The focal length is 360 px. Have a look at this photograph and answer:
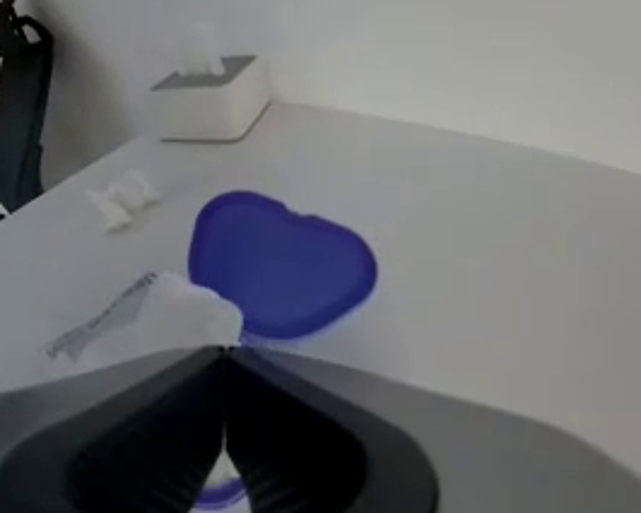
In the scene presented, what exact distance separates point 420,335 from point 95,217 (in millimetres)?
298

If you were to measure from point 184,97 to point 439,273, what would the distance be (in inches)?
12.87

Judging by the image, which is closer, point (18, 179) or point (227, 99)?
point (227, 99)

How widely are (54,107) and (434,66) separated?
1160 mm

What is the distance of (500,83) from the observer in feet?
1.029

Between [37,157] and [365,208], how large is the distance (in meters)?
0.801

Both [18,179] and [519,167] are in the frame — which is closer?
[519,167]

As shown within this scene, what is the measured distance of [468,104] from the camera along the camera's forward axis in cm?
34.6

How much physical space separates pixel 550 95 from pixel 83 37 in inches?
33.83

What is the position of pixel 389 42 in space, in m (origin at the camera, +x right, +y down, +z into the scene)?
(0.080, -0.215, 0.338)

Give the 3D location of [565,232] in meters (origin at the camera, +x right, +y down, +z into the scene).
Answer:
(0.194, -0.012, 0.277)

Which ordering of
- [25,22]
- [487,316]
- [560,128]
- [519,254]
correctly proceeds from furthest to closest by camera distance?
[25,22] → [560,128] → [519,254] → [487,316]

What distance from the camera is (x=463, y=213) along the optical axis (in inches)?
11.76

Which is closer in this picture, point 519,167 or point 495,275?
point 495,275

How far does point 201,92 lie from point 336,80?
0.162 metres

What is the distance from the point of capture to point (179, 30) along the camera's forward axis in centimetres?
45.8

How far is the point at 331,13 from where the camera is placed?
34.1cm

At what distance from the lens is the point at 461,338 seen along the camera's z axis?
22.4 centimetres

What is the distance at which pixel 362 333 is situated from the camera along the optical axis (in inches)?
8.99

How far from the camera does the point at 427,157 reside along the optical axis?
0.354 meters

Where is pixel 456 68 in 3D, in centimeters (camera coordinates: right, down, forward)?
(14.0, -17.4, 32.5)

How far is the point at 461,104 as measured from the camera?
1.148ft

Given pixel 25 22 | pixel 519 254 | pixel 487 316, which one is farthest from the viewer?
pixel 25 22
